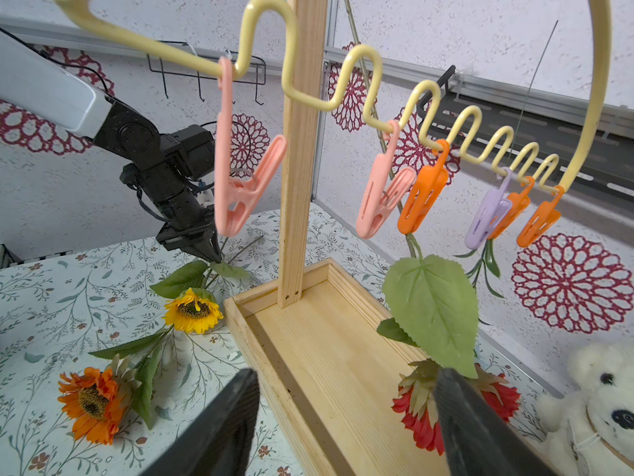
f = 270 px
[request] I need the approach-axis distance from the fingertips to the sunflower at (x=192, y=313).
[reply] approximately 11 inches
[request] does the tool need to go right to center on the sunflower at (x=192, y=313)
(yes/no)
[reply] no
